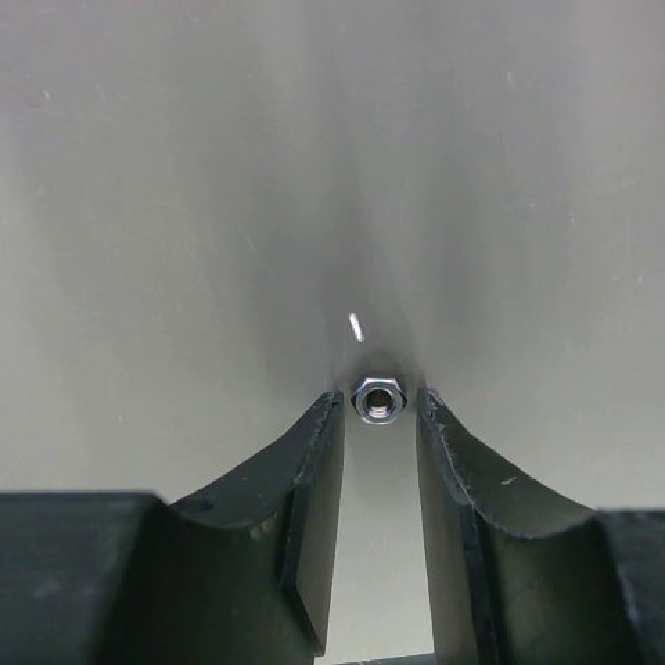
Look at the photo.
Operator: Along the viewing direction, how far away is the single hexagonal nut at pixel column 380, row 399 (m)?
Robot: 0.150
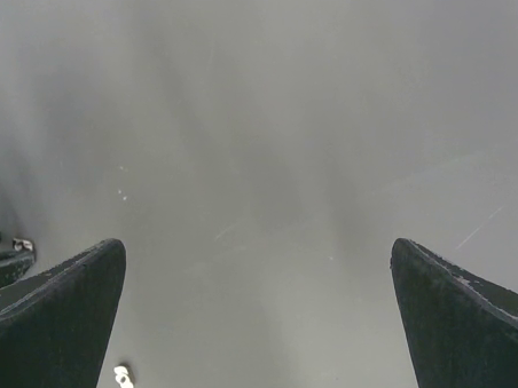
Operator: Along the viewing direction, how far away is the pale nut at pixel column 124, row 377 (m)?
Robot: 0.285
